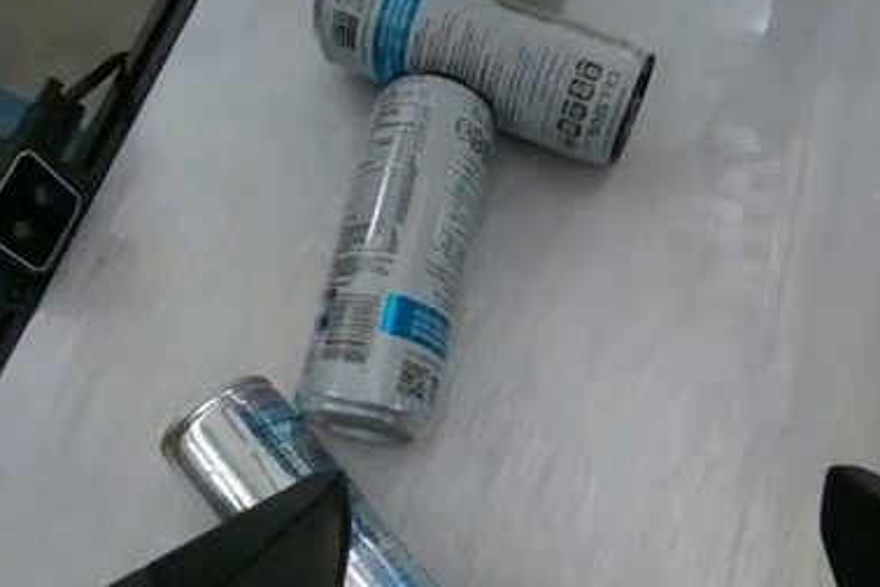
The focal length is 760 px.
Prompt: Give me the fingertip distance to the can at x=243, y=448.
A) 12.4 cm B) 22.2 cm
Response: B) 22.2 cm

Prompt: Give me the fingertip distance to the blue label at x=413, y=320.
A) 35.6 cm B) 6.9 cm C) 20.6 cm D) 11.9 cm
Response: C) 20.6 cm

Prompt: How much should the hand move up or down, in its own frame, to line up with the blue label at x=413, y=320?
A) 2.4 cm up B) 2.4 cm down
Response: B) 2.4 cm down

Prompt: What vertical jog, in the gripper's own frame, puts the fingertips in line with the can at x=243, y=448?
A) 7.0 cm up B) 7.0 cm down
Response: B) 7.0 cm down

